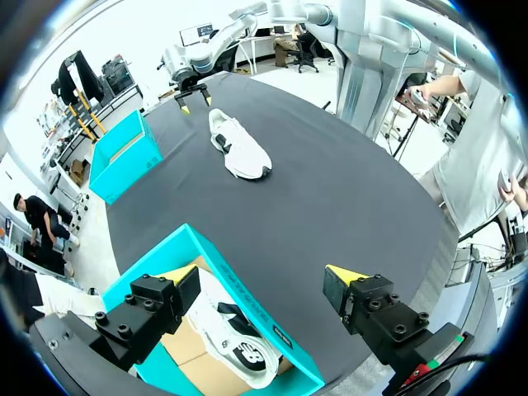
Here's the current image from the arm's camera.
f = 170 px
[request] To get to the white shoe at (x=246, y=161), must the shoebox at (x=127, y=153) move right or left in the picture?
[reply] right
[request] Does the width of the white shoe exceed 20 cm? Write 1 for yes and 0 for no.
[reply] 0
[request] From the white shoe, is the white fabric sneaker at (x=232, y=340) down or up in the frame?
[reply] down
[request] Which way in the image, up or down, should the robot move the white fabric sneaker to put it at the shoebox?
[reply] up
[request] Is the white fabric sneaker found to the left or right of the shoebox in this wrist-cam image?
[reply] right
